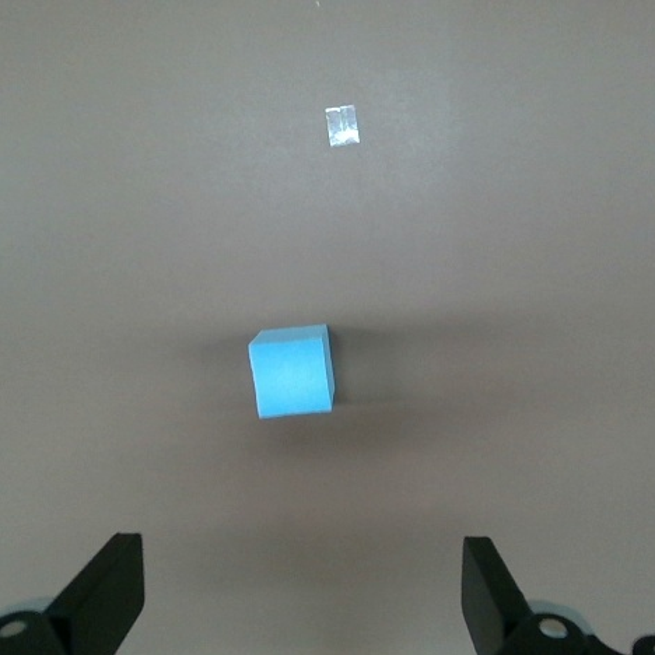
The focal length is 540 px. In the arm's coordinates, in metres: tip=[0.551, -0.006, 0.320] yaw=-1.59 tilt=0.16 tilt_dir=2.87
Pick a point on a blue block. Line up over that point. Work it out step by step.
Blue block: pixel (289, 357)
Where the gripper would land: (341, 323)
Gap right in the picture ≈ -0.038 m
Gap up in the picture ≈ -0.010 m
Picture right, in the arm's axes = (cos(yaw), sin(yaw)) = (cos(-1.59), sin(-1.59)) = (-0.019, -1.000)
Picture up, in the arm's axes = (-sin(yaw), cos(yaw)) = (1.000, -0.019)
Move = gap right × picture right + gap up × picture up = -0.038 × (-0.019, -1.000) + (-0.010) × (1.000, -0.019) = (-0.009, 0.038) m
Target = tip + move = (0.551, -0.006) + (-0.009, 0.038) = (0.542, 0.032) m
Distance to move = √((-0.009)² + 0.038²) = 0.039 m
Lined up before the move (within 0.02 m)? 0.039 ≥ 0.02, so no
